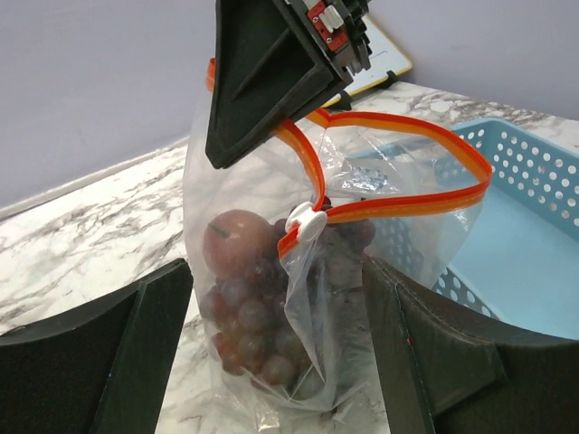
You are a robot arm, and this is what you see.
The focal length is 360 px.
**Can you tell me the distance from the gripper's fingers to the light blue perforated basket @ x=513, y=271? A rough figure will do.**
0.30 metres

